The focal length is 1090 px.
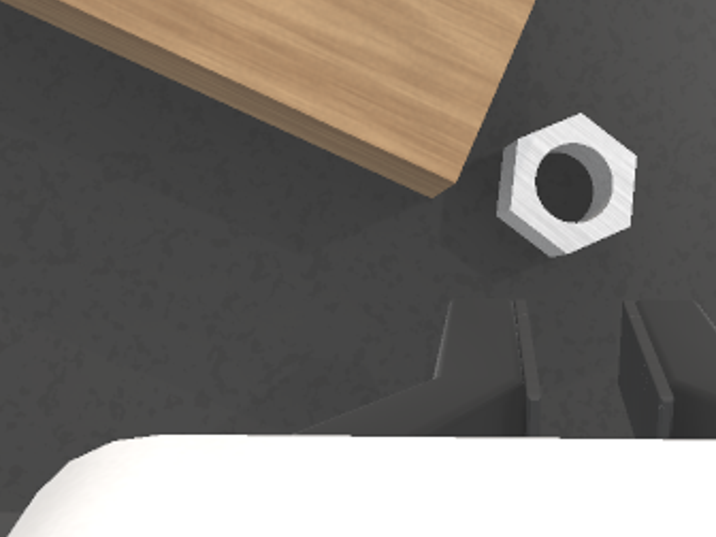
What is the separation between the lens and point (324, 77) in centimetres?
15.1

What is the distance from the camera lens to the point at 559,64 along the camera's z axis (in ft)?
0.58

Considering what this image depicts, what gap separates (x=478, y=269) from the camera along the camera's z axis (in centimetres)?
17.4

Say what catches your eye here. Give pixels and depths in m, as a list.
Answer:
- nut [599, 167]: 0.170 m

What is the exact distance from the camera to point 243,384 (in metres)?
0.17

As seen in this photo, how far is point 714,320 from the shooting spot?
0.582 feet

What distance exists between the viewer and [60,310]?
0.552 feet

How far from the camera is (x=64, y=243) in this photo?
169mm

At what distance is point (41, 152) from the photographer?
16.9 centimetres
